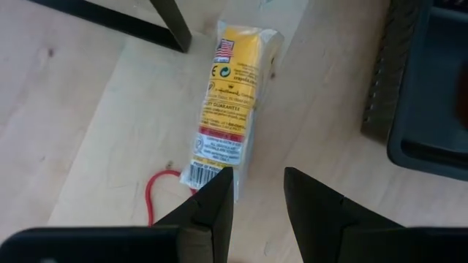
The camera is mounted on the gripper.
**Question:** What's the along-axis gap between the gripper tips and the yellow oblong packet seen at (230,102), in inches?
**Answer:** Something like 1.0 in.

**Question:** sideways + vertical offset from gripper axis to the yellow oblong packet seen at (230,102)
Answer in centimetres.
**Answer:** Shift 1.3 cm left and 2.9 cm up.

